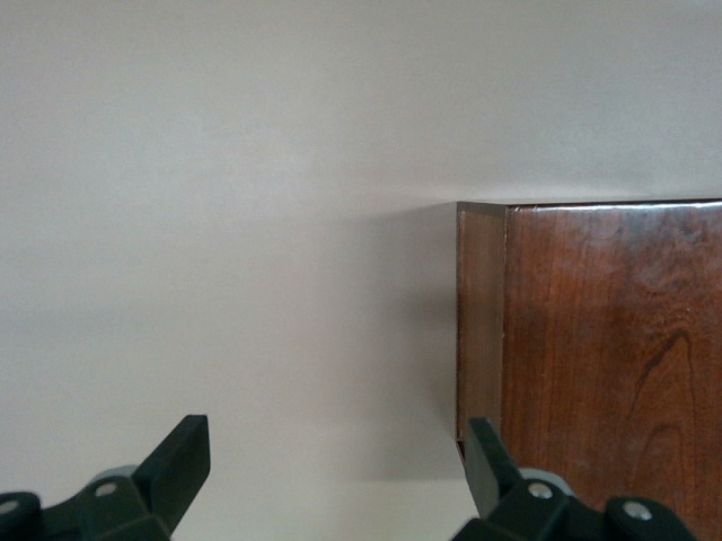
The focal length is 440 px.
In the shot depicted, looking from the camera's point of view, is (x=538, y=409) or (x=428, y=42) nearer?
(x=538, y=409)

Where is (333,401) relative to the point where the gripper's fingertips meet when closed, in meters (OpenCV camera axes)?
(-0.034, 0.119, 0.463)

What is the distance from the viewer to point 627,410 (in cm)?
39.8

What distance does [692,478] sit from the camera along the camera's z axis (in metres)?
0.409

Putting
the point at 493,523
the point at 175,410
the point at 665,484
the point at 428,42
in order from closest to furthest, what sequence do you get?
the point at 493,523 → the point at 665,484 → the point at 428,42 → the point at 175,410

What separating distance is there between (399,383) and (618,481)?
0.287m

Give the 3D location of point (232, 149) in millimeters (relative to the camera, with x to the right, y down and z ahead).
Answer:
(-171, -164, 566)

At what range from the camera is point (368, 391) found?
2.046ft

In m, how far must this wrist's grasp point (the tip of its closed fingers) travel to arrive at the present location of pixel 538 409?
0.295

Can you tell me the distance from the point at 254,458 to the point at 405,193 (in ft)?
1.451

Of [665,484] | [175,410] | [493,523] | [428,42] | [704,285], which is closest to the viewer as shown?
[493,523]

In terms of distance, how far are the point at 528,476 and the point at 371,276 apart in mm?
472

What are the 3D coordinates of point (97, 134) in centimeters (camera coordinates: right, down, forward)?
(-34.8, -18.4, 56.4)

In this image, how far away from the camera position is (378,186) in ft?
1.879

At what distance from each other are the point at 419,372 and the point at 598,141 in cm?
38.7

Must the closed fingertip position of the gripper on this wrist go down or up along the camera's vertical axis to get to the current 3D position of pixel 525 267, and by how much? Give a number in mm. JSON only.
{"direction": "up", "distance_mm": 69}

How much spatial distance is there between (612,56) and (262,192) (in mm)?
474

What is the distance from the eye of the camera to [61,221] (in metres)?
0.585

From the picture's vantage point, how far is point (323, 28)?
1.769 feet

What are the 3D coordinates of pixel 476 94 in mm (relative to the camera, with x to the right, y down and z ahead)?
(142, -230, 551)

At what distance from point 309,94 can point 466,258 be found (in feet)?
0.939

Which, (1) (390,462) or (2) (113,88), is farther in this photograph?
(1) (390,462)

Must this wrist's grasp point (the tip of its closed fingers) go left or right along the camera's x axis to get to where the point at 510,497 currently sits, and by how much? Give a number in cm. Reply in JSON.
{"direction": "right", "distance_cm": 4.7}

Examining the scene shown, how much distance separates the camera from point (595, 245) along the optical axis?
0.372 meters

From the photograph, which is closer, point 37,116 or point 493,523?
point 493,523

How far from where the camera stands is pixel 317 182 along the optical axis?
0.572 m

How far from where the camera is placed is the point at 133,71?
0.550 metres
